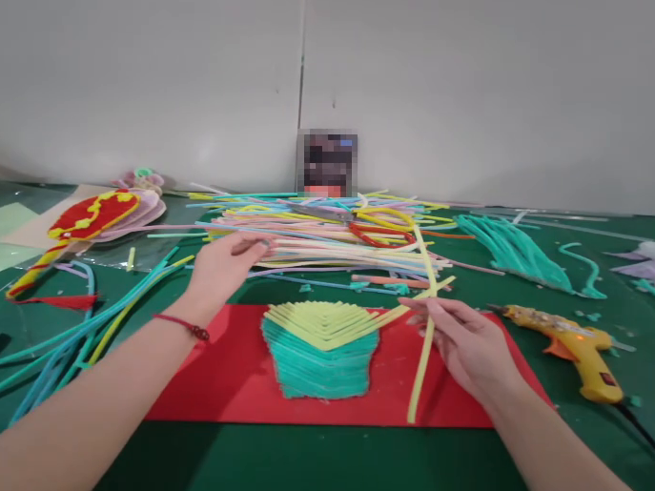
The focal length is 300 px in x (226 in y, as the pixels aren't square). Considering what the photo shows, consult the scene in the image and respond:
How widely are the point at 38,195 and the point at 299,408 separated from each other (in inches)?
25.89

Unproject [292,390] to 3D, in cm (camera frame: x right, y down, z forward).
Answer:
(-3.4, 18.3, 27.8)

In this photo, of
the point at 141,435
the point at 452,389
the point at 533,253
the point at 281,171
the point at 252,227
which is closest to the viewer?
the point at 141,435

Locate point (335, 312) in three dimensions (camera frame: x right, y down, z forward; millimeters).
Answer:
(7, 104, 349)

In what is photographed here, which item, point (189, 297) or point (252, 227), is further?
point (252, 227)

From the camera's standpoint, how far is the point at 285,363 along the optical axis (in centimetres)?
29.8

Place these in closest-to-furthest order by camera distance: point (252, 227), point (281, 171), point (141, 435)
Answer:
point (141, 435) → point (252, 227) → point (281, 171)

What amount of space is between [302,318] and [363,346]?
77mm

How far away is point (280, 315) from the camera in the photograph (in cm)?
33.9

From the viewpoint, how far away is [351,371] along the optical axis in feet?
0.985

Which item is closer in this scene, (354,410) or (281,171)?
(354,410)

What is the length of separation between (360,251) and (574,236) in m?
0.411

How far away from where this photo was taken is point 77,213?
0.428m

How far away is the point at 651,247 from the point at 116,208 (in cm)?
85.2

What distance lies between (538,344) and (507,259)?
167 millimetres

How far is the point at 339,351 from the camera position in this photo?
31.4 cm

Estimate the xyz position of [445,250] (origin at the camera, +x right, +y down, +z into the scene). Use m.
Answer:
(0.187, 0.011, 0.500)

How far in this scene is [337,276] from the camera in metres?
0.412

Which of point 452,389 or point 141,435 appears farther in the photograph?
point 452,389

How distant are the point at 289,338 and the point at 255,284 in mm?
111

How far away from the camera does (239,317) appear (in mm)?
335

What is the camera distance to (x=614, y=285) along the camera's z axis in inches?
18.49

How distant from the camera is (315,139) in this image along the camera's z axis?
47.2cm
